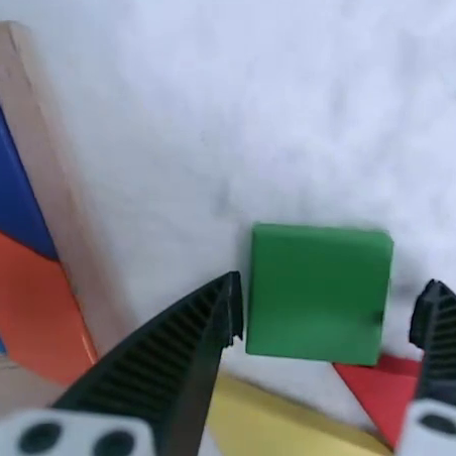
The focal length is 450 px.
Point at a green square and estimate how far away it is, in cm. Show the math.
Position in the image: (318, 290)
Edges: (248, 288), (387, 299)
Span in pixels = √((387 - 248)² + (299 - 288)²) = 139 px
Actual span ≈ 3.6 cm
Depth = focal length × actual span / span in pixels = 450 × 3.6 / 139 = 11.7 cm
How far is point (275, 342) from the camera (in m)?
0.122
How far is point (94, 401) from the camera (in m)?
0.081
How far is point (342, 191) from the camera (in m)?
0.118
